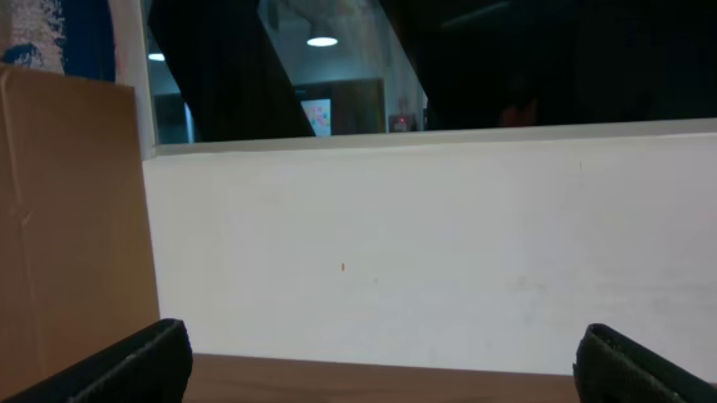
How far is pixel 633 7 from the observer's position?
0.561 metres

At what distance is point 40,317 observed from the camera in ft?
1.830

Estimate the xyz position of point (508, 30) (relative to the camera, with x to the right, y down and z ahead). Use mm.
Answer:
(223, -255, 606)

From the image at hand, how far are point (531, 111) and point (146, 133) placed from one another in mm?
639

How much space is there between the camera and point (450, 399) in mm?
586

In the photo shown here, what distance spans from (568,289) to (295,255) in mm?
426

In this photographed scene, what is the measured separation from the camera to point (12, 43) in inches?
20.93

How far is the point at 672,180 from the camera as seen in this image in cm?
54.6

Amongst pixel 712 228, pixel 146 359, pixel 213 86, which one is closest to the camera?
pixel 146 359

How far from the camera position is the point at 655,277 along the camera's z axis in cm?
57.2

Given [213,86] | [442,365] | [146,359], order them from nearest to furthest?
[146,359] < [442,365] < [213,86]

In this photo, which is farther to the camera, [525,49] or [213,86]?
[213,86]

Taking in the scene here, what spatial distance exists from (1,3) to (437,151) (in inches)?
22.80

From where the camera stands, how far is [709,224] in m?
0.544

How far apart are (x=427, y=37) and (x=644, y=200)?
391mm

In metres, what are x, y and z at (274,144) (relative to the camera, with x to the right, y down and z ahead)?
(-0.142, -0.096, 0.715)

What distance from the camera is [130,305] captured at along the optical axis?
710mm

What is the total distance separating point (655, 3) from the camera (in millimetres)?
554

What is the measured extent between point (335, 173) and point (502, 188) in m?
0.253

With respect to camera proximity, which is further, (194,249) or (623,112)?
(194,249)

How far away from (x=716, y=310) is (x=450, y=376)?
38.9 centimetres

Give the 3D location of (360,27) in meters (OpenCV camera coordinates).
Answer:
(0.003, -0.275, 0.656)

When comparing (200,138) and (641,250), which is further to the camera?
(200,138)
